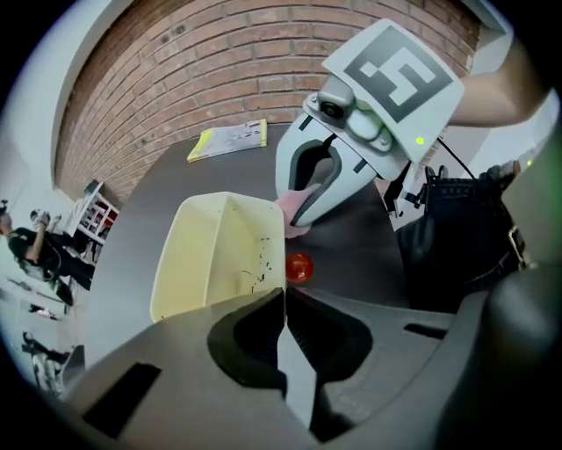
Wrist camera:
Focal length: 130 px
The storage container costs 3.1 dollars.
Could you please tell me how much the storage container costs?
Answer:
3.1 dollars
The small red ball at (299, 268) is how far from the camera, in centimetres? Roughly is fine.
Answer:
13 centimeters
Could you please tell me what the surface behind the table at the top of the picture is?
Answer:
It is a brick wall.
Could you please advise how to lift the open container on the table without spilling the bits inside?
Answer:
Keep it level and lift gently.
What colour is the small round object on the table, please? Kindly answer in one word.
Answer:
Red
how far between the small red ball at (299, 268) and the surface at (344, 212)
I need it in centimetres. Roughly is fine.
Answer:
14 centimeters
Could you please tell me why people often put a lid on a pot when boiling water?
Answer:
A lid keeps the heat in, so the water boils faster.
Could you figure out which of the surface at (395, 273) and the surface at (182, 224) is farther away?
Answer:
the surface at (395, 273)
